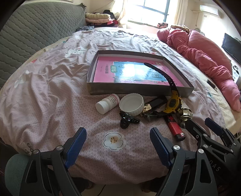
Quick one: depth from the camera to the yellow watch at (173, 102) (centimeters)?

19.6

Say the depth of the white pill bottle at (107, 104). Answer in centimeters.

17.4

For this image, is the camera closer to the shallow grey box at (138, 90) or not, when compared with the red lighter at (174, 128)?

No.

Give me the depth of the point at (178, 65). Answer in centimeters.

41.3

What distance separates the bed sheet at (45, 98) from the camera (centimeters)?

17.9

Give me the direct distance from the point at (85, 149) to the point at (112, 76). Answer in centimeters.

19.6

